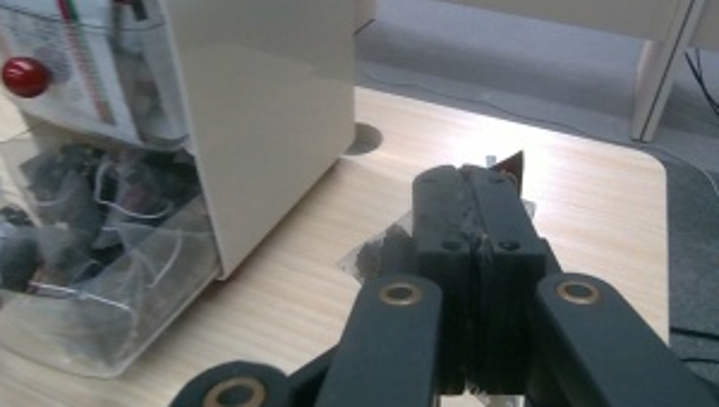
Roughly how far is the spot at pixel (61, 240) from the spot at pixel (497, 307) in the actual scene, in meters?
0.261

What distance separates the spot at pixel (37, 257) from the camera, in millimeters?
269

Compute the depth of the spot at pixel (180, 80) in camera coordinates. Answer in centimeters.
22.0

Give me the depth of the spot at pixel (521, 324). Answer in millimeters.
79

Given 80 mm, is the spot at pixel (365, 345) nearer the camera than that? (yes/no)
yes

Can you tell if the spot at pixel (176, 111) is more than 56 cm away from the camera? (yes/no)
no

